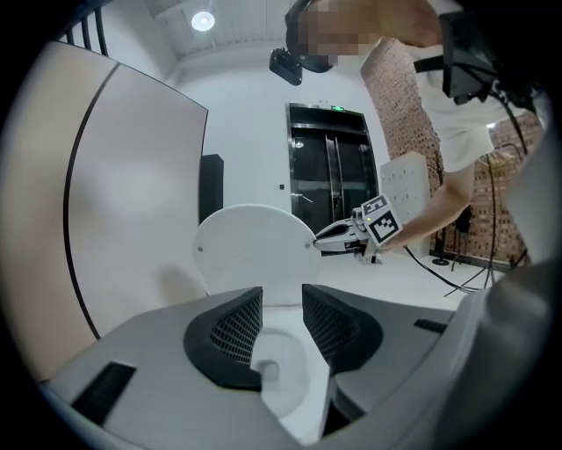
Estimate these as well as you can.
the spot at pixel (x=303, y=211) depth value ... 8 feet
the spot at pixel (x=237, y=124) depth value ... 8 feet
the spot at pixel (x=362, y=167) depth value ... 8 feet
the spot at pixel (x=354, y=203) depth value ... 8 feet
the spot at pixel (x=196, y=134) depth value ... 3 feet
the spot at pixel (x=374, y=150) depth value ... 8 feet
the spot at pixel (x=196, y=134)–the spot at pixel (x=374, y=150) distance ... 11 feet
